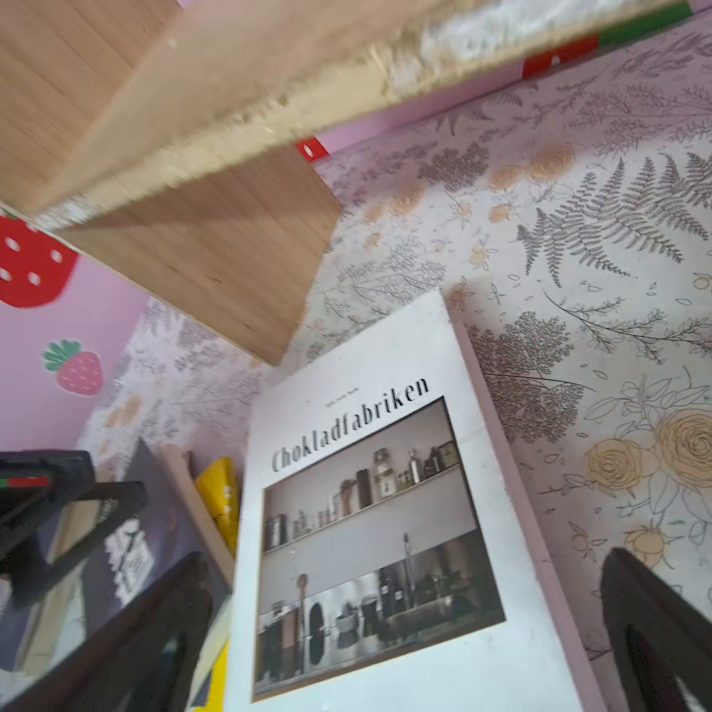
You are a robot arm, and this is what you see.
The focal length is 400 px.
Give the lateral move that would center the gripper on the thick white book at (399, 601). (in millimetres) Use signs: + is right.
=> -2
Looking down the gripper's axis, how far ahead of the tips is the thick white book? (in millimetres)
=> 61
